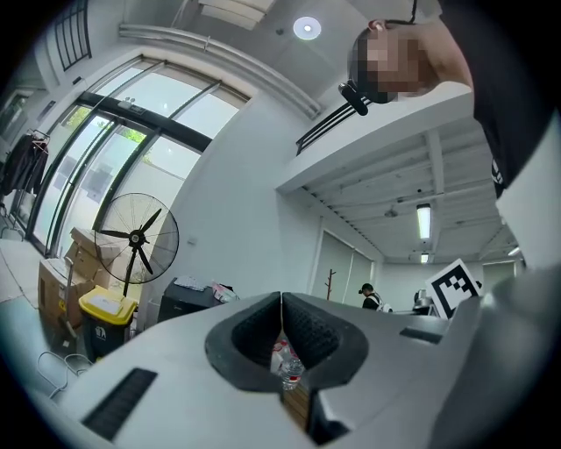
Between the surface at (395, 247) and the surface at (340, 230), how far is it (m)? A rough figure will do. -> 3.1
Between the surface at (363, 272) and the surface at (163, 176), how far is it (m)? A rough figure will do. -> 6.5
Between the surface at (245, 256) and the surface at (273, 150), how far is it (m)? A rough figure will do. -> 2.1
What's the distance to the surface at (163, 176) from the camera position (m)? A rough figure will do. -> 1.7
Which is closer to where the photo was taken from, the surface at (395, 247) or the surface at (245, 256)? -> surface at (245, 256)
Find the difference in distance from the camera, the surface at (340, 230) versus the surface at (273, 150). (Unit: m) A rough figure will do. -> 0.9
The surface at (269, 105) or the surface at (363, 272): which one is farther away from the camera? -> surface at (363, 272)
